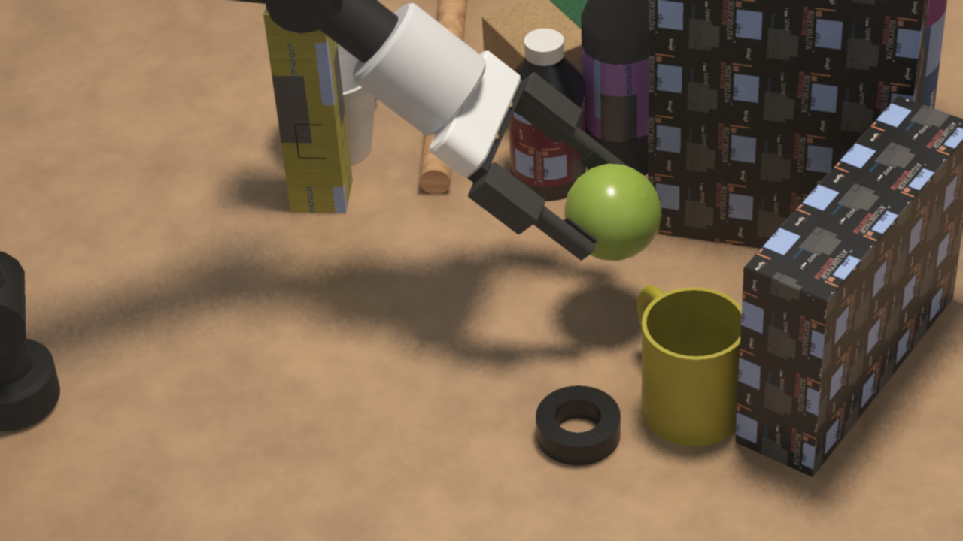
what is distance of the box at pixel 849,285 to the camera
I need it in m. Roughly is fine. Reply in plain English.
It's roughly 1.4 m from the lens.
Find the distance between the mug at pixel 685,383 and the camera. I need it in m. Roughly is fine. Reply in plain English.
The mug at pixel 685,383 sits about 1.5 m away.
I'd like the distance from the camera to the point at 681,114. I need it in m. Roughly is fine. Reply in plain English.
I'd estimate 1.6 m.
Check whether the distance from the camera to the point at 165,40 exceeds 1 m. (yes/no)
yes
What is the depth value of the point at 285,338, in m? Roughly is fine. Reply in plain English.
1.6 m from the camera.
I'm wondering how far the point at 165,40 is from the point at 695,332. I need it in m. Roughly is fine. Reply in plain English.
0.6 m or so.
